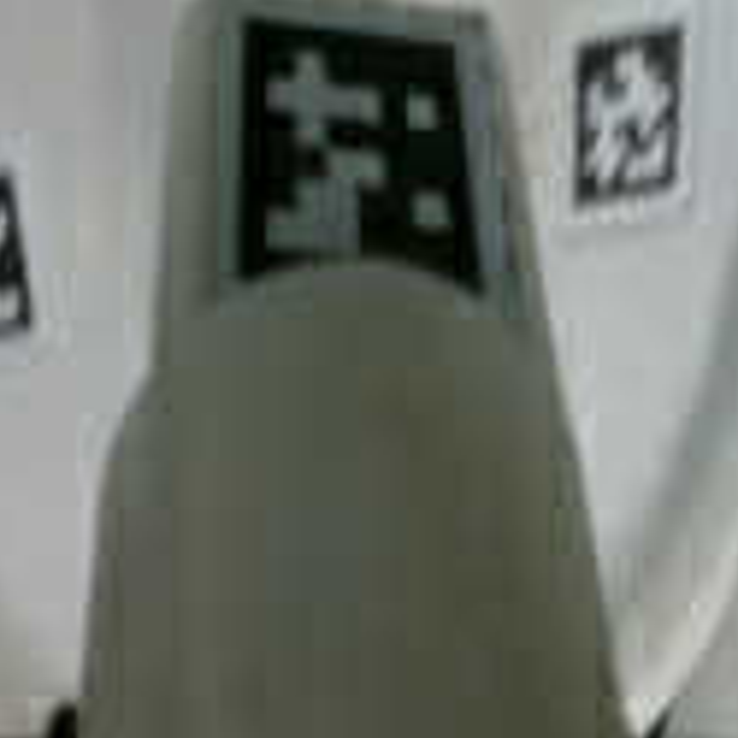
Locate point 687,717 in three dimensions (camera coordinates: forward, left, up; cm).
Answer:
(22.2, -7.1, -4.4)

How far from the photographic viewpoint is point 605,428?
199 mm

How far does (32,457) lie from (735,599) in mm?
147

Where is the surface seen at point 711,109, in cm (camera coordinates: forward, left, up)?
(18.2, -6.4, 2.8)

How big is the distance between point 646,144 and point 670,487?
4.5 centimetres

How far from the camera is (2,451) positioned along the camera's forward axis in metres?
0.177

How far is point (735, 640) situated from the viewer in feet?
0.687

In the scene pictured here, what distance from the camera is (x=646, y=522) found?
0.207 m

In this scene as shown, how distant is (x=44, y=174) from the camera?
163mm

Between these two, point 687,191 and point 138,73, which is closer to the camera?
point 138,73

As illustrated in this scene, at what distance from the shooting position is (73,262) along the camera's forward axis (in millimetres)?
169

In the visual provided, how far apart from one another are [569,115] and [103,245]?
88 millimetres

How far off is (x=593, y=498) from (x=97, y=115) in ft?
0.368

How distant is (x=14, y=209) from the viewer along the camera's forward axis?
164mm

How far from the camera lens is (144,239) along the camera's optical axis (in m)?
0.170

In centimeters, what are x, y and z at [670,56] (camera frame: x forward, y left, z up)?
(17.8, -5.5, 3.3)

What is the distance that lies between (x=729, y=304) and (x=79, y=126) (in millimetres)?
128

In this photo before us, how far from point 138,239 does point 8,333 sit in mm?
27

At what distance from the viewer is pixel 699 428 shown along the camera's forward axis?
20.1 centimetres
